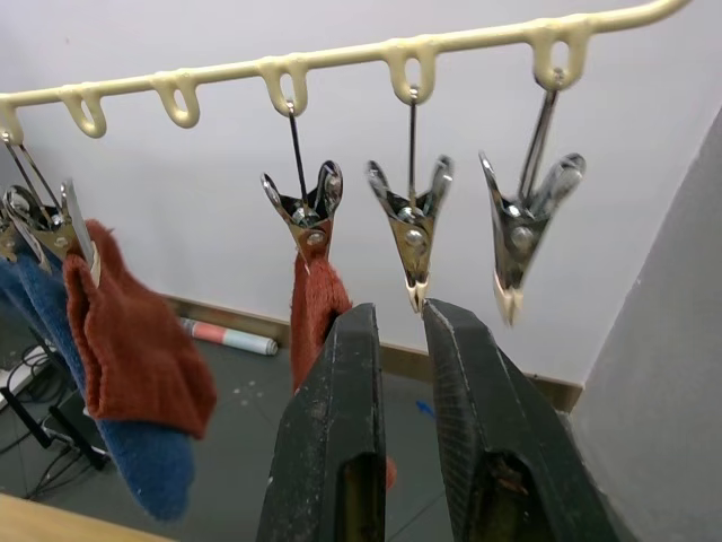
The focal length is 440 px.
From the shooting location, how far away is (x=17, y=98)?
7.02 inches

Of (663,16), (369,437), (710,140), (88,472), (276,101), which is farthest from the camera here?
(88,472)

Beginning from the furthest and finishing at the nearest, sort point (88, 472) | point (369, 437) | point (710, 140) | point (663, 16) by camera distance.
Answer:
point (88, 472)
point (710, 140)
point (663, 16)
point (369, 437)

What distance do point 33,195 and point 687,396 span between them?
889mm

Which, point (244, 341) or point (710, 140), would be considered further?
point (244, 341)

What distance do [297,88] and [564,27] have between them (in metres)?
0.092

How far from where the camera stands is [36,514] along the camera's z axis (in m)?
0.292

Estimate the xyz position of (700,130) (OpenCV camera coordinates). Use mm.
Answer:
(535, -217, 682)

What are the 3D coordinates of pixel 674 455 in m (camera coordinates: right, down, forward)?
(0.533, 0.319, 0.735)

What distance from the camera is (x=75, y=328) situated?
0.705 ft

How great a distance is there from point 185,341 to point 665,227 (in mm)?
812

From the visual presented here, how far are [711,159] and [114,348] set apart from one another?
81.2 cm

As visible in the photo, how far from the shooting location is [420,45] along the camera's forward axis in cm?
14.3

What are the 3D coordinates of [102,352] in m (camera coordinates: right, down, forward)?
(-0.132, 0.043, 0.221)

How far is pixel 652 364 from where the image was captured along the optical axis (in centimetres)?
79.2

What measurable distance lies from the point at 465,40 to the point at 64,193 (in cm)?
18.8

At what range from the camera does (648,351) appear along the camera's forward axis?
2.635 ft

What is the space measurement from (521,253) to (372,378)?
10.9cm

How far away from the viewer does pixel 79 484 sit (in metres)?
0.929

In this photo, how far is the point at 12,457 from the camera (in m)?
0.973

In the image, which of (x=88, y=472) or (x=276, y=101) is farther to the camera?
(x=88, y=472)

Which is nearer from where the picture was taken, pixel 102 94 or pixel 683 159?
pixel 102 94

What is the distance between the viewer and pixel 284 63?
0.515 ft
